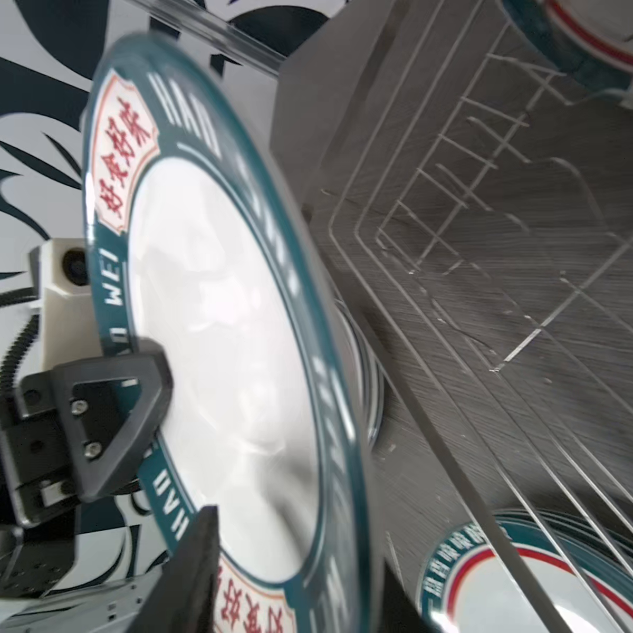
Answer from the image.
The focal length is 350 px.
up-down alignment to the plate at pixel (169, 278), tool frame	up 38 mm
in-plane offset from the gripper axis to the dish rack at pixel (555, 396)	right 192 mm, down 65 mm
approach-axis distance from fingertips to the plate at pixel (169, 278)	72 mm
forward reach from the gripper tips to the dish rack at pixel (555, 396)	130 mm
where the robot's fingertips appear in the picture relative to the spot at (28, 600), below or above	above
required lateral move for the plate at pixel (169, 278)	left
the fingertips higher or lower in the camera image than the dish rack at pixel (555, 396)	lower
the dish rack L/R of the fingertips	right
